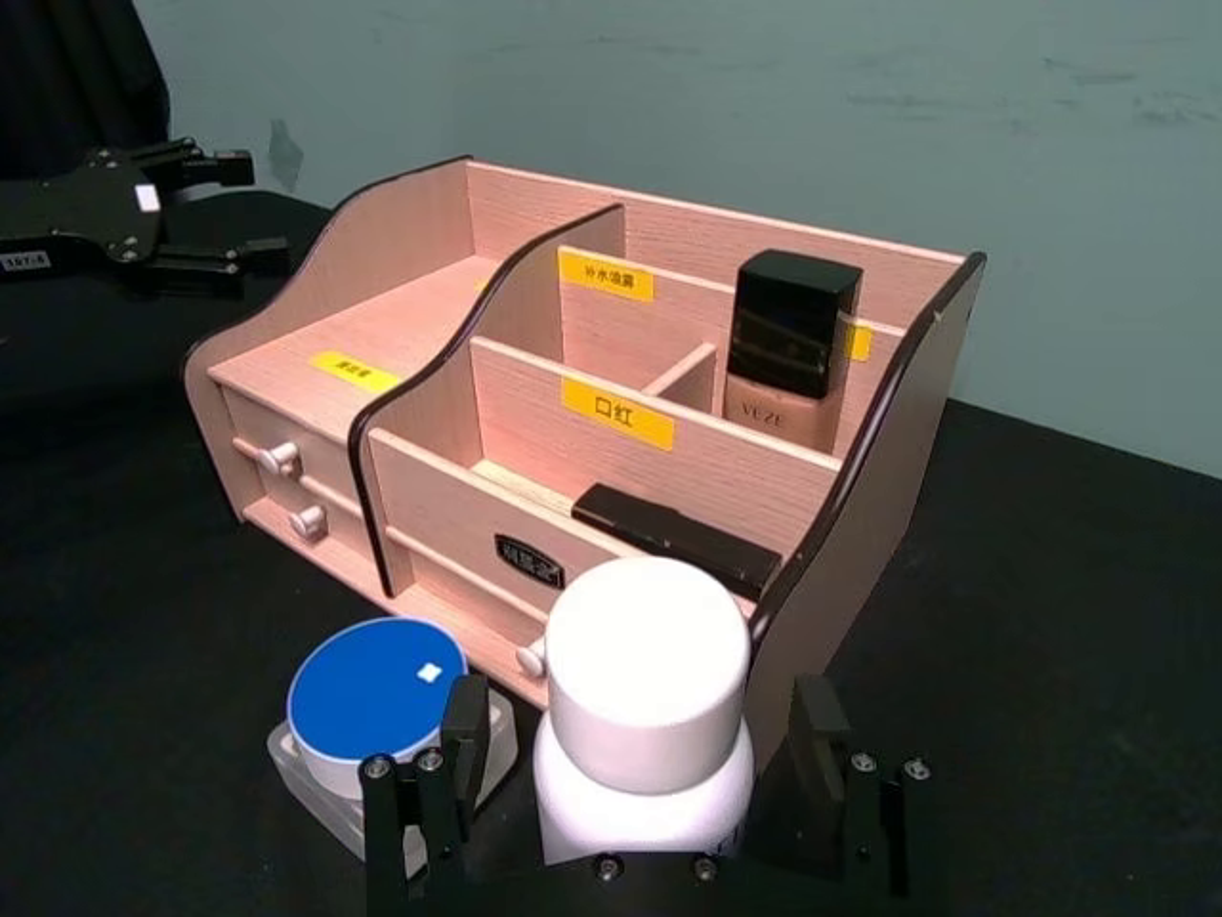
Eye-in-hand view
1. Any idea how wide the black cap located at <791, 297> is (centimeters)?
roughly 3.7 cm
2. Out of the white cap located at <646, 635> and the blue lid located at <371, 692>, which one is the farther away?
the blue lid
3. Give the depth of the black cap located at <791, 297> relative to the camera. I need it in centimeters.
roughly 24.6 cm
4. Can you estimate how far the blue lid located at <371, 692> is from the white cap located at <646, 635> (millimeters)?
roughly 120 mm
